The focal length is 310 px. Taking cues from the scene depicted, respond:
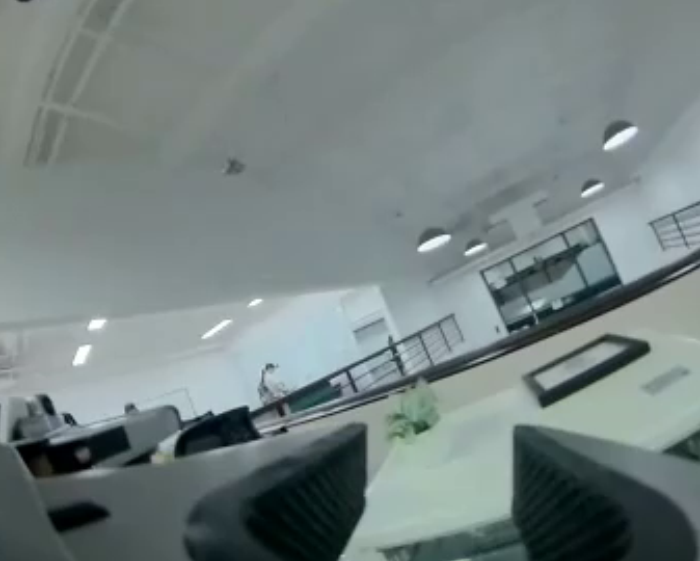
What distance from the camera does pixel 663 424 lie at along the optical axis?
15.2 cm

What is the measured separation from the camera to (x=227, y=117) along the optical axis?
111.51 inches

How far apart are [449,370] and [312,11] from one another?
8.981ft

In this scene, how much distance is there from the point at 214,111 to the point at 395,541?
332.0 cm

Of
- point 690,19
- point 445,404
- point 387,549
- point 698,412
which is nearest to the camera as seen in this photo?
point 698,412

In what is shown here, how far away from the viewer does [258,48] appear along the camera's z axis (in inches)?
89.73

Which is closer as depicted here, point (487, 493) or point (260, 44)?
point (487, 493)

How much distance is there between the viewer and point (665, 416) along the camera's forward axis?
156 millimetres

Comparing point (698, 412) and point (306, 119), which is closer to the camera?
point (698, 412)

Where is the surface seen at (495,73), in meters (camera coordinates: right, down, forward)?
(1.556, -2.436, 2.940)

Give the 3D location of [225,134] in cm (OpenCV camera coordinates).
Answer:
(-128.9, -141.6, 300.0)

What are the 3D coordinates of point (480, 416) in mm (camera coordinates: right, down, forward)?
(171, 192, 386)

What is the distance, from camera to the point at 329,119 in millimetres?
3211

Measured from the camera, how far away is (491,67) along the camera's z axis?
9.325ft

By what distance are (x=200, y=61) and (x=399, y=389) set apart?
2.782 metres

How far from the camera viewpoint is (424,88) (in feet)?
9.948

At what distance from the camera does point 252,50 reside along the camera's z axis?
228.0 centimetres

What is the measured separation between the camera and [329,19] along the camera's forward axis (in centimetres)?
217.2

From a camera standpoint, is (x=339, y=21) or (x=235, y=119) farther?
(x=235, y=119)

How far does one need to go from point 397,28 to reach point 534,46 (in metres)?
1.695

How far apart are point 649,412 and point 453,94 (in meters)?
3.884

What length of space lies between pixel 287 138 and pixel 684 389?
12.090 feet

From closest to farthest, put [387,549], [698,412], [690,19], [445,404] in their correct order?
[698,412] → [387,549] → [445,404] → [690,19]
